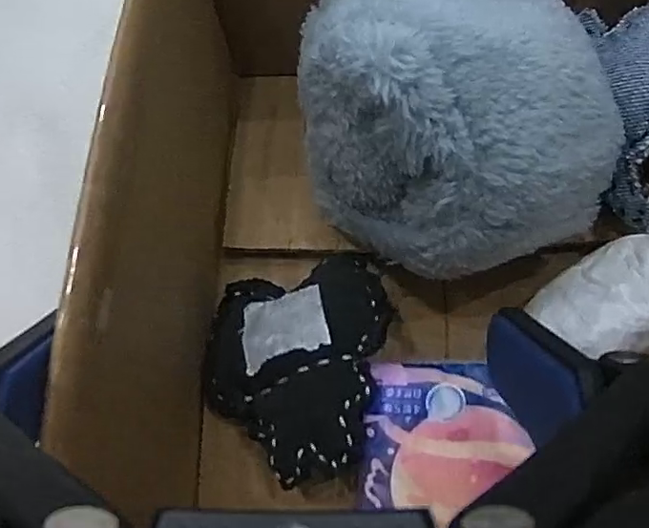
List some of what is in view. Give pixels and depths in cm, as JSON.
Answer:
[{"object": "black stitched plush", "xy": [299, 370], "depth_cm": 18.0}, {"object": "fluffy blue plush", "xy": [450, 133], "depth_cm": 15.5}, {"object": "open cardboard box", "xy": [146, 104], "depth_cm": 15.5}]

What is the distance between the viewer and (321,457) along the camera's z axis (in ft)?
0.56

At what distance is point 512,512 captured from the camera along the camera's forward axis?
67 mm

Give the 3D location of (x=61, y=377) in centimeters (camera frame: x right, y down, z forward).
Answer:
(-4.5, 2.1, 11.7)

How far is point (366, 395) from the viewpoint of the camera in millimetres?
175

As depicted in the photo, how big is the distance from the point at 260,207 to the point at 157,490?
0.10 meters

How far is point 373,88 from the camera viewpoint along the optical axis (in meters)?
0.15

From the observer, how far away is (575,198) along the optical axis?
16.8 cm

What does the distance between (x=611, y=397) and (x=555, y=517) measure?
29mm

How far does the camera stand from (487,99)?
0.497 feet

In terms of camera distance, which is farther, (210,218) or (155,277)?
(210,218)

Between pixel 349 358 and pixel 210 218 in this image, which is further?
pixel 210 218

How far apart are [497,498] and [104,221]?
9.4cm

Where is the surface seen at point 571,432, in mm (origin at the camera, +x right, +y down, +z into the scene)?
(30, 21, 82)

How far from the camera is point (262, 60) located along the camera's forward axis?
239 millimetres

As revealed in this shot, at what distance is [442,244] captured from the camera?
17.5 cm
